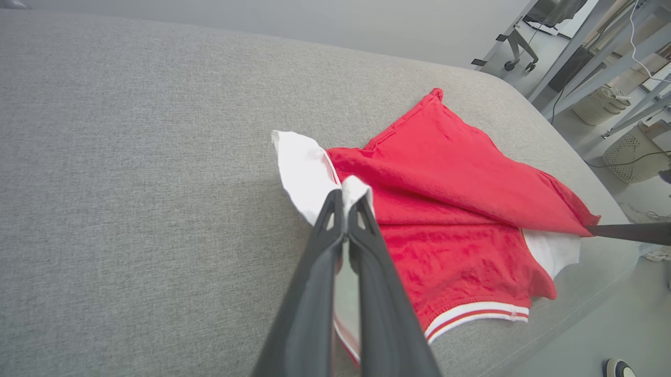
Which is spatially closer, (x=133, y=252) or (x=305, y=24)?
(x=133, y=252)

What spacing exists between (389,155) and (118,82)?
0.286 metres

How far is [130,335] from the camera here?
152mm

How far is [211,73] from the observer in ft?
0.941

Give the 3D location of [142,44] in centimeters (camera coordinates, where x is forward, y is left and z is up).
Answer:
(28.3, 22.0, 15.7)

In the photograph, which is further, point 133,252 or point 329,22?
point 329,22

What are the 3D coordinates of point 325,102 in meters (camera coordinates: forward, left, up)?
(0.318, 0.011, 0.098)

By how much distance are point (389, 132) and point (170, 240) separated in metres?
0.249

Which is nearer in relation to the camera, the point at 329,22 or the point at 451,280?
the point at 451,280

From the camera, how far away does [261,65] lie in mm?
325

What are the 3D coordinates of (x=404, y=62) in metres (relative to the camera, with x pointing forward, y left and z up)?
(0.489, -0.136, 0.228)

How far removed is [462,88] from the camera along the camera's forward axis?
0.490 metres

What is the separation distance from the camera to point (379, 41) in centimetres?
69.7

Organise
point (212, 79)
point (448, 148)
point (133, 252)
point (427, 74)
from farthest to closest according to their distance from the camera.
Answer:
point (427, 74) > point (448, 148) > point (212, 79) > point (133, 252)

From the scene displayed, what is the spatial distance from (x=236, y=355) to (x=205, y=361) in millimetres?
19

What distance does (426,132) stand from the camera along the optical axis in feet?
1.114

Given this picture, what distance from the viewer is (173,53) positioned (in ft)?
0.945

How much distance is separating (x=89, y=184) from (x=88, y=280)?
2.86 inches

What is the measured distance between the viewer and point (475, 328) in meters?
0.235

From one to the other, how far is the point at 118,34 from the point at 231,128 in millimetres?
195

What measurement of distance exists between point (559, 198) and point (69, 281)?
49.2 centimetres

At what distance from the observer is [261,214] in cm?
21.5

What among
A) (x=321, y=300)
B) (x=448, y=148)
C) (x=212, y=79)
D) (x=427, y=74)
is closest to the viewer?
(x=321, y=300)
